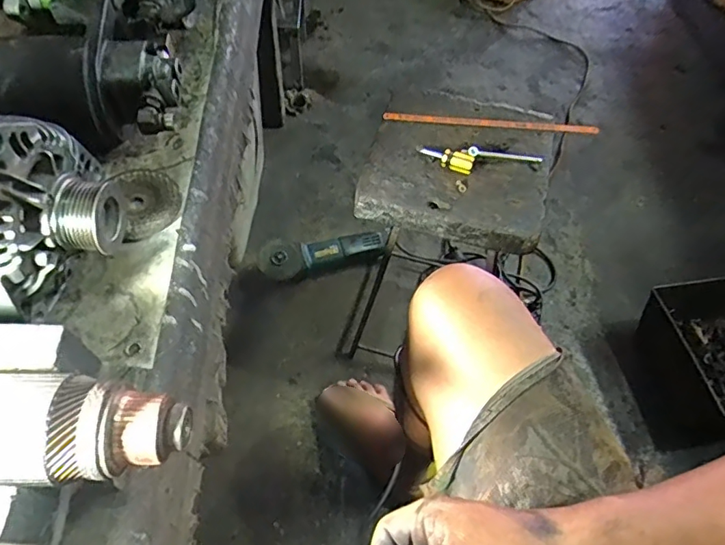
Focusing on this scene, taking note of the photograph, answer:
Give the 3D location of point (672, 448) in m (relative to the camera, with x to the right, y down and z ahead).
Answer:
(0.615, 0.349, 1.026)

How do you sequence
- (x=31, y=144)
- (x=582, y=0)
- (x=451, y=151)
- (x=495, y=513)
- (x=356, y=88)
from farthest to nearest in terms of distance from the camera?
1. (x=582, y=0)
2. (x=356, y=88)
3. (x=451, y=151)
4. (x=31, y=144)
5. (x=495, y=513)

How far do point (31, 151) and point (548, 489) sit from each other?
1.708 feet

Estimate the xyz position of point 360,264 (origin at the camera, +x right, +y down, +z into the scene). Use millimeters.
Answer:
(-4, -18, 1176)

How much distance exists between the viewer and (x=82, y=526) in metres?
0.39

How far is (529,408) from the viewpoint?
48.2 cm

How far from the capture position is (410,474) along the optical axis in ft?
2.86

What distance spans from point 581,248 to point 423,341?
84.7 cm

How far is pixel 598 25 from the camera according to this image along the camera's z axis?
1.61 metres

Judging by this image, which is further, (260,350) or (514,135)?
(260,350)

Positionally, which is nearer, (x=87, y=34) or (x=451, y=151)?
(x=87, y=34)

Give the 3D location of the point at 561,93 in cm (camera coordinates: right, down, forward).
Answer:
(59.6, -53.7, 155.2)

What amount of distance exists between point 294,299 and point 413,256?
28.8cm

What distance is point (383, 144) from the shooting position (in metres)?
0.72

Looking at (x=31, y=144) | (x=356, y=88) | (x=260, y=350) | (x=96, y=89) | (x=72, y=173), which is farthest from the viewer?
(x=356, y=88)

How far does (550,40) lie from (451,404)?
1.49m

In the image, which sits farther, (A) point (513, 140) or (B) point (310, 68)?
(B) point (310, 68)

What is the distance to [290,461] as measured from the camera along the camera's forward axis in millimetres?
956

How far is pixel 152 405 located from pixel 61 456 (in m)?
0.06

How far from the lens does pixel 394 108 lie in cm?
80.1

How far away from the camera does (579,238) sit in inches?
49.74

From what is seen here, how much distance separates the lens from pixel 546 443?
475 millimetres

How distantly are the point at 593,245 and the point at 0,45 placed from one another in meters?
1.19
